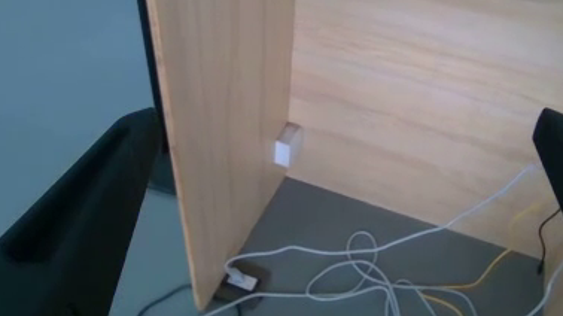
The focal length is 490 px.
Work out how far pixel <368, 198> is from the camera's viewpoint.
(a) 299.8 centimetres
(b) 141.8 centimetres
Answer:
(b) 141.8 centimetres
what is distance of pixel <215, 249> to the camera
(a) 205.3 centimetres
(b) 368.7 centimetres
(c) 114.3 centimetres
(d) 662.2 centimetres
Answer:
(c) 114.3 centimetres
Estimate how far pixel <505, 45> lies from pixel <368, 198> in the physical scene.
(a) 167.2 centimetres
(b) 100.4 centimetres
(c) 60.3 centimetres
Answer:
(c) 60.3 centimetres
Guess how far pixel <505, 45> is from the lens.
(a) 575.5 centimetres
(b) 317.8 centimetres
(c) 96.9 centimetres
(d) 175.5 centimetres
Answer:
(c) 96.9 centimetres
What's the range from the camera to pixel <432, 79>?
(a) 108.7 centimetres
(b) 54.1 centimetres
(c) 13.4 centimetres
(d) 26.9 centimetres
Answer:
(a) 108.7 centimetres
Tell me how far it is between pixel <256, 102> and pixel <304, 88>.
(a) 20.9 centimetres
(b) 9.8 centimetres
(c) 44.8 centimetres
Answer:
(a) 20.9 centimetres
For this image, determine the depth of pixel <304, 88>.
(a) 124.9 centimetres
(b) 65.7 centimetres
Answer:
(a) 124.9 centimetres
